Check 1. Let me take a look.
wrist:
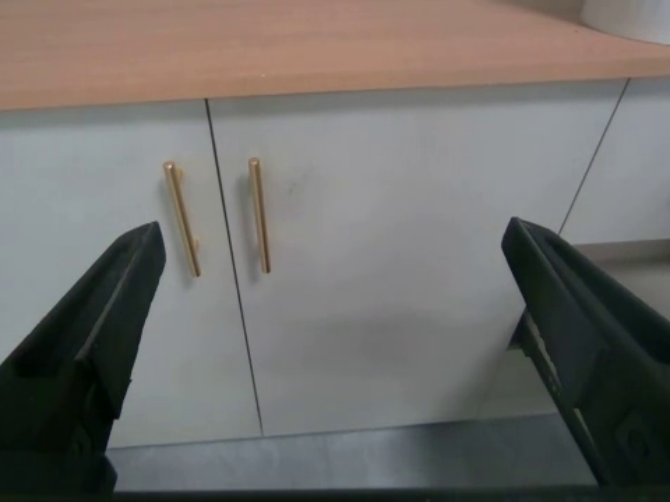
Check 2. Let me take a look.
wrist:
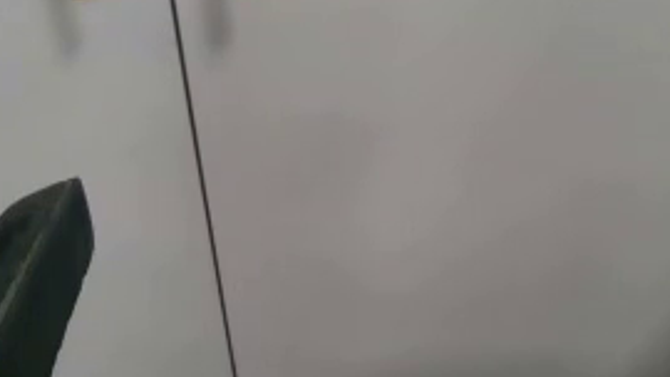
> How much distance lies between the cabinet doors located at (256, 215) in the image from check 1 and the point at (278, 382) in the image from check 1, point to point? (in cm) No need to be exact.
30cm
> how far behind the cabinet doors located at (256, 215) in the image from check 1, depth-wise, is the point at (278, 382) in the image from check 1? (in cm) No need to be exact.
21cm
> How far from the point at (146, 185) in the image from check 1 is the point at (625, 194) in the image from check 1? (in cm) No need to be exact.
48cm
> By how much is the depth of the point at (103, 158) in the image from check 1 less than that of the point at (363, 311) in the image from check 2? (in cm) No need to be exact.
15cm
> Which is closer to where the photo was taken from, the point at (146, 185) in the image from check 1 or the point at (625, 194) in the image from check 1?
The point at (146, 185) in the image from check 1
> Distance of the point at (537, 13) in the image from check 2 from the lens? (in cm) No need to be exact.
40cm
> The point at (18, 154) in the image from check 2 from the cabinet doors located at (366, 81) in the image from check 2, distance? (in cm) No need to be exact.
18cm
